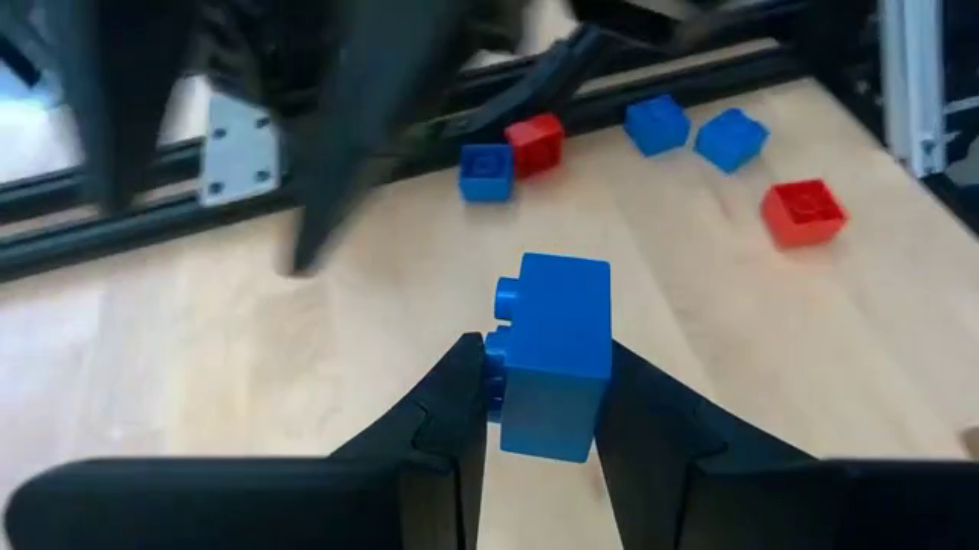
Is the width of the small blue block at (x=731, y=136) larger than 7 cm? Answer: no
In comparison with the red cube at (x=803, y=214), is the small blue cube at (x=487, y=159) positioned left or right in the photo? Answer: left
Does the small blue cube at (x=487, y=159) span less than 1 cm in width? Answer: no
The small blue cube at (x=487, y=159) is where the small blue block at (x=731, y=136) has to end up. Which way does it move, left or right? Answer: left
